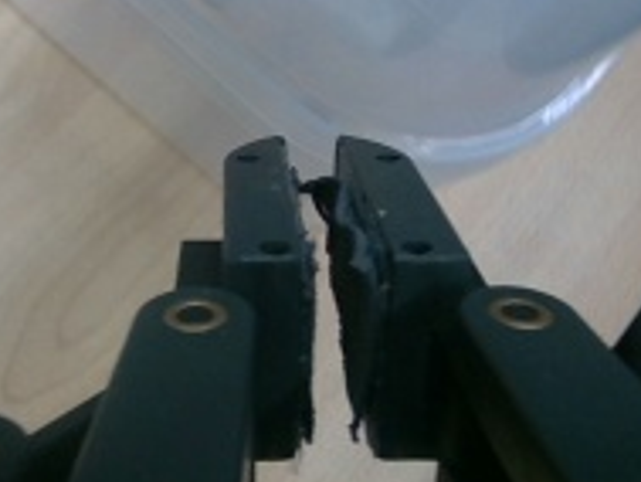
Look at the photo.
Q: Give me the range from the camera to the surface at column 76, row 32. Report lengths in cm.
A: It's roughly 20.5 cm from the lens.
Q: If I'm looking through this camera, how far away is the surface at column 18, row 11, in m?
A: That's 0.217 m.
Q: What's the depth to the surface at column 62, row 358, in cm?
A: Approximately 20.7 cm.
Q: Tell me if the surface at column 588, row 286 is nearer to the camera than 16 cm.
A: no
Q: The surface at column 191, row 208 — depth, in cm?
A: I'd estimate 21.9 cm.
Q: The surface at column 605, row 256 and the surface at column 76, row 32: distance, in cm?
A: My estimate is 17.8 cm.
